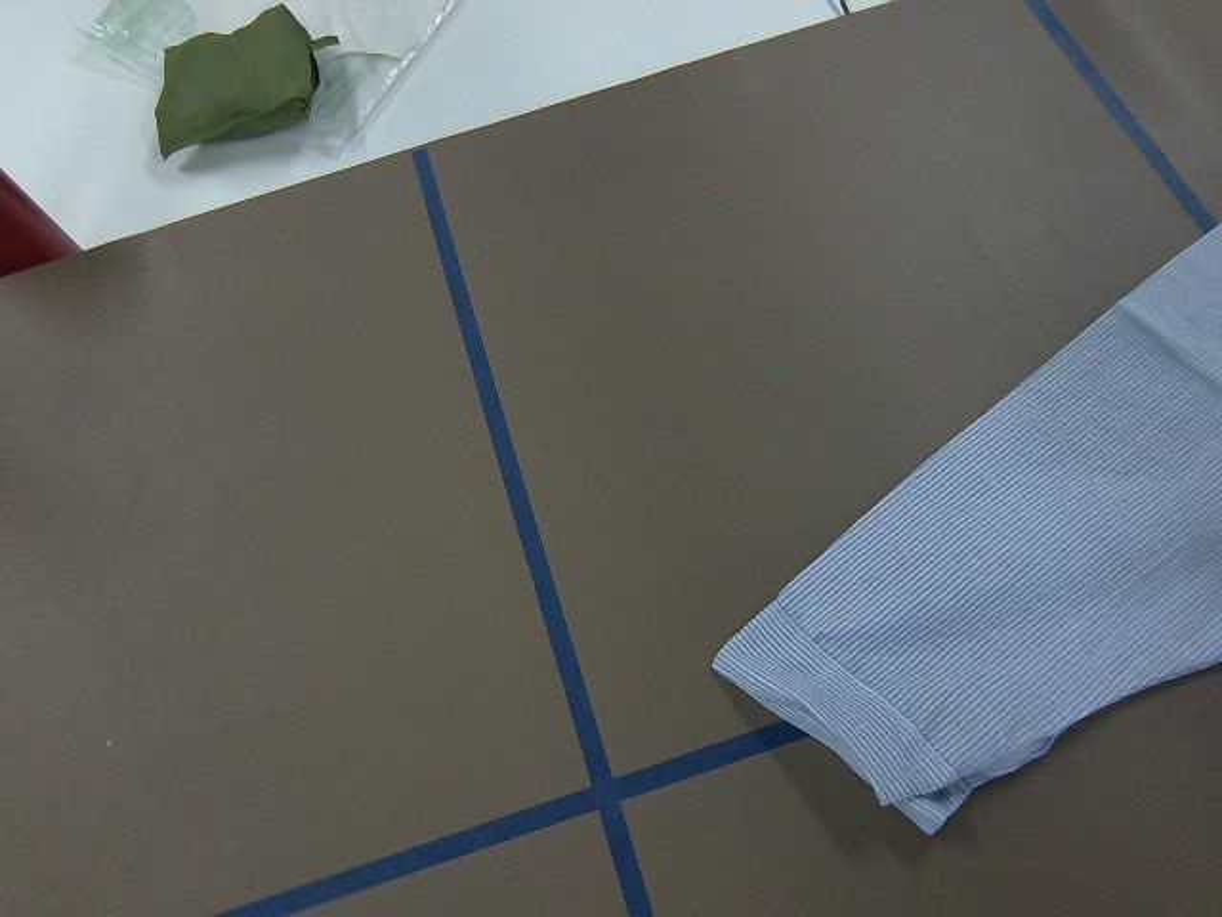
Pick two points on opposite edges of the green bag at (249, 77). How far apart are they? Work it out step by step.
Physical size: about 12.9 cm
Endpoints: (156, 112), (312, 54)
Size in the image = sqrt((312 - 156)^2 + (112 - 54)^2) = 166 px
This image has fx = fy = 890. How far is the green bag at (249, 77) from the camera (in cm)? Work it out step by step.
Distance from the camera = focal length * physical size / size in the image = 890 * 12.9 / 166 = 69.2 cm
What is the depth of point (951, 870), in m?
0.368
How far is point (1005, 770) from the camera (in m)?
0.380
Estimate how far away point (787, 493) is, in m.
0.443
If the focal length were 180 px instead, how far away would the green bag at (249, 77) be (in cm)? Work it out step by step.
Distance from the camera = focal length * physical size / size in the image = 180 * 12.9 / 166 = 14.0 cm
